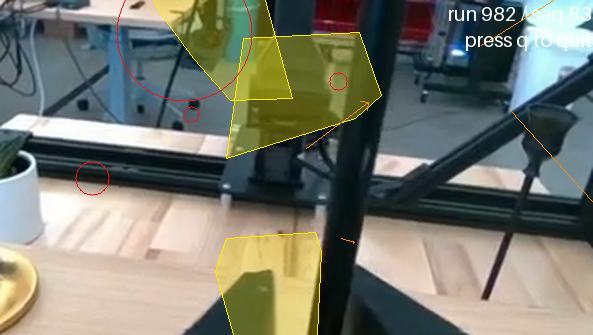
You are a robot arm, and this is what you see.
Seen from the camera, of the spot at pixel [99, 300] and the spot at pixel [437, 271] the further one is the spot at pixel [437, 271].
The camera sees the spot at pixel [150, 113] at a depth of 309.1 centimeters.
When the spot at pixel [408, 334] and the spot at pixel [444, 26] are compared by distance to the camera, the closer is the spot at pixel [408, 334].
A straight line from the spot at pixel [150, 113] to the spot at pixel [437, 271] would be 275.1 centimeters long.
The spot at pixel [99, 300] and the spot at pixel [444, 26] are 414.1 centimeters apart.
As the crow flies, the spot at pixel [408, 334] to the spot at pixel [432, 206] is 58.3 centimeters.
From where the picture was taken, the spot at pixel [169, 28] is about 181.8 centimeters away.
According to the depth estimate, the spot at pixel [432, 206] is 64.1 centimeters from the camera.
